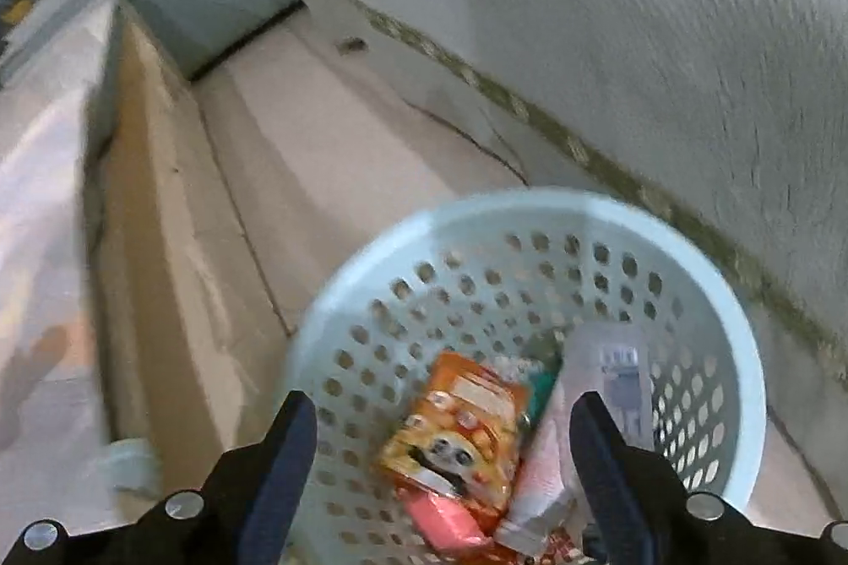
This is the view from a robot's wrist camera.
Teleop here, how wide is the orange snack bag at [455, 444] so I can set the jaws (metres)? 0.084 m
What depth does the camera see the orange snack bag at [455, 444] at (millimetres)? 338 mm
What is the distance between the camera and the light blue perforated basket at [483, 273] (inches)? 14.2 in
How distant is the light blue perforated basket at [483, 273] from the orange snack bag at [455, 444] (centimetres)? 11.9 cm
